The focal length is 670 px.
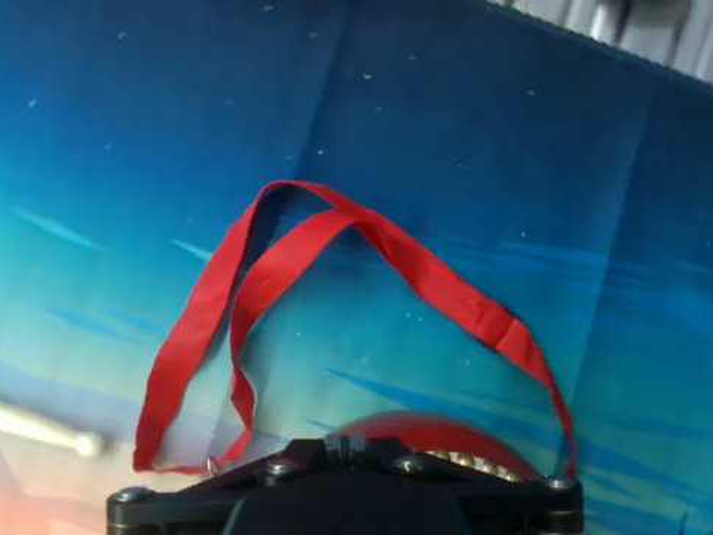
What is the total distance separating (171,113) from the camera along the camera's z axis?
42.5 centimetres

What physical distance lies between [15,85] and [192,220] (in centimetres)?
13.4

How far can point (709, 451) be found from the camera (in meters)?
0.465

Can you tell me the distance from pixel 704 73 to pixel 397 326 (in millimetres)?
278

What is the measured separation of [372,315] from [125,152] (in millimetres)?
187

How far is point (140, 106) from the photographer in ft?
1.387

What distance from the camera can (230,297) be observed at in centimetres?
42.6

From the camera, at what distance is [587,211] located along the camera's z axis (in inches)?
17.96

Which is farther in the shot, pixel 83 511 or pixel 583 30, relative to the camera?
pixel 583 30

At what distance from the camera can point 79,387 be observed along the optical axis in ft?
1.370

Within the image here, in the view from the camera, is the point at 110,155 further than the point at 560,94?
No

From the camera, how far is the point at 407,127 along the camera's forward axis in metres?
0.443

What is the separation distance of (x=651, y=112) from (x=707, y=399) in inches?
7.93

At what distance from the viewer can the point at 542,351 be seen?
0.451 metres

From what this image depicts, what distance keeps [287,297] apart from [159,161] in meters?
0.118

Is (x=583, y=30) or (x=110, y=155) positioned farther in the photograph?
(x=583, y=30)

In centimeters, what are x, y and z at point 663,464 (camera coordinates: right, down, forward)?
(20.9, 13.4, 46.1)

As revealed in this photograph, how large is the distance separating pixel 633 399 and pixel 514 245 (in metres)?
0.133

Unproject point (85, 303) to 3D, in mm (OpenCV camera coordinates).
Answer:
(-168, 23, 418)

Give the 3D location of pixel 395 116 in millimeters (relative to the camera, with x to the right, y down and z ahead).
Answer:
(26, -100, 442)

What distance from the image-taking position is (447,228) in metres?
0.445
